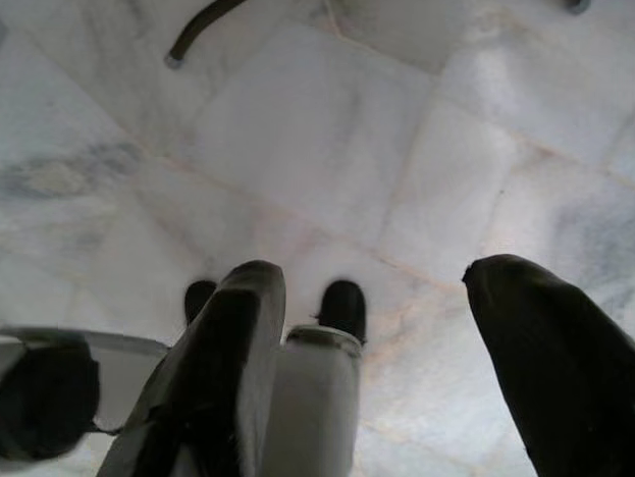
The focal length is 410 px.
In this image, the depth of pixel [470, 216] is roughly 63.9 cm.
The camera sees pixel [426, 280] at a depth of 64.5 cm.
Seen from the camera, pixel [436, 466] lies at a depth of 64.4 cm.
